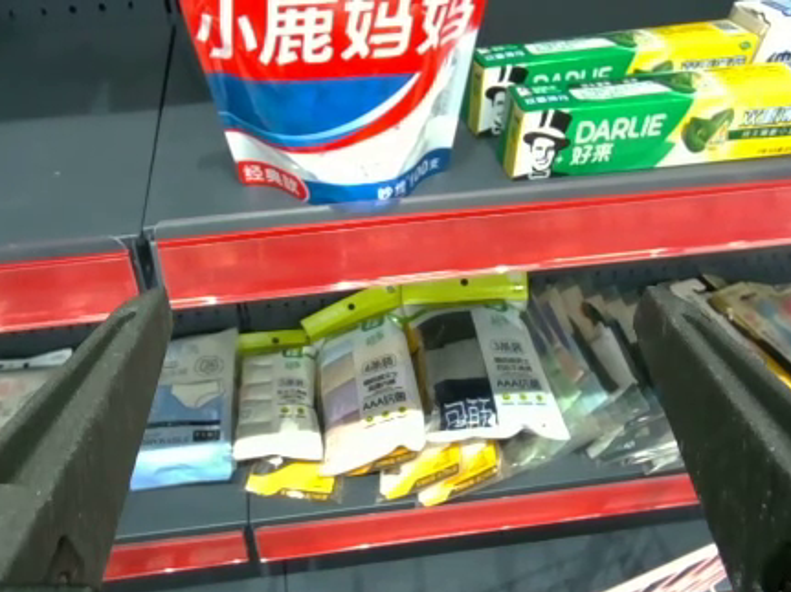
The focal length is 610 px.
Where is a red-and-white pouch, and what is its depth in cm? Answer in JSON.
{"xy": [329, 83], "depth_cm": 27.9}
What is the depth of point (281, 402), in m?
0.710
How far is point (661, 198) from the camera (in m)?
0.356
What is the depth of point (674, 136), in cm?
35.3
